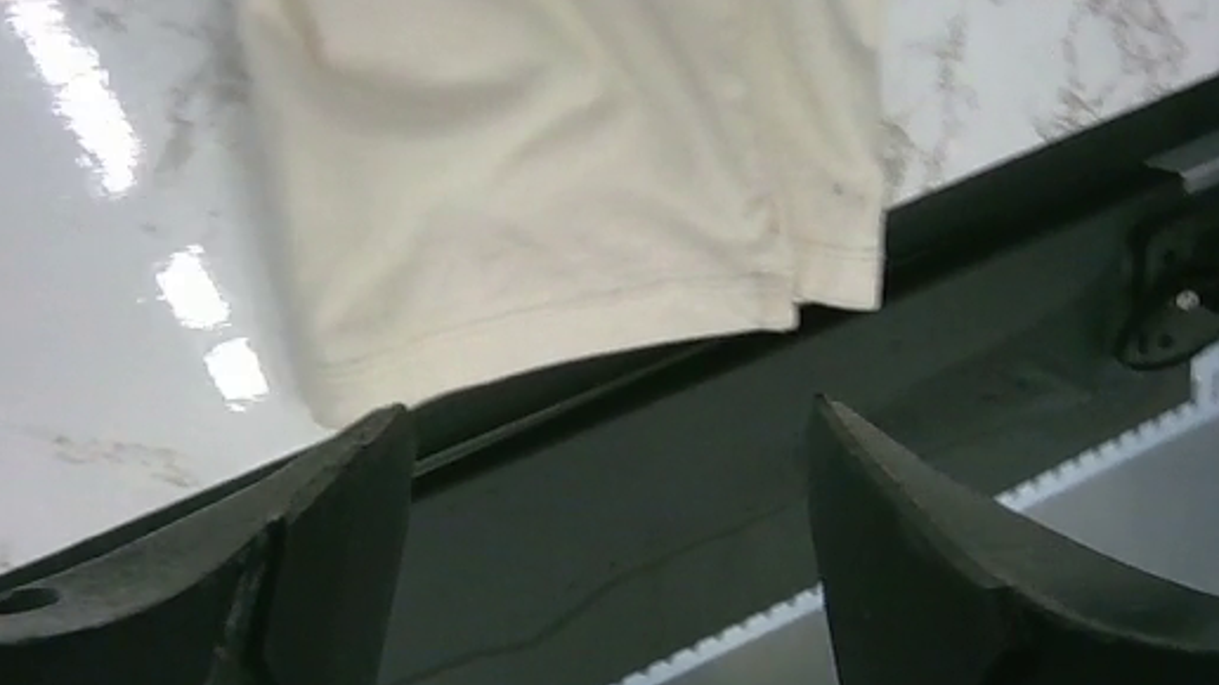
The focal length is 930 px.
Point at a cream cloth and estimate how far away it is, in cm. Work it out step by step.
Position in the image: (561, 12)
Edge pixels: (253, 83), (875, 83)
Size in the image = 875 − 253 = 622 px
Real size ≈ 18.6 cm
Distance from the camera = focal length × real size / size in the image = 930 × 18.6 / 622 = 27.8 cm
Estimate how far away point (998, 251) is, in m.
0.341
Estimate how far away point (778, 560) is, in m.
0.362
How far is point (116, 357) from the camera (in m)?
0.254
